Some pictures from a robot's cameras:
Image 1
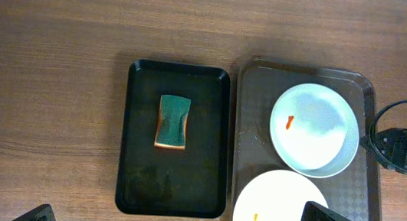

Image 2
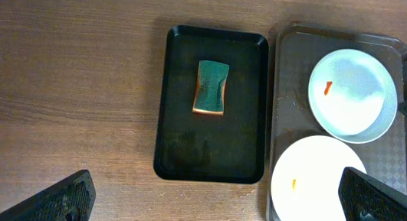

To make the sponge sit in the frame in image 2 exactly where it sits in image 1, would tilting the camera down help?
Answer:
No.
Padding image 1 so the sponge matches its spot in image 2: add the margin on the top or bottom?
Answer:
Bottom.
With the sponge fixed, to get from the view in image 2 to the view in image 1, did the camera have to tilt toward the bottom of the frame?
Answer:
No.
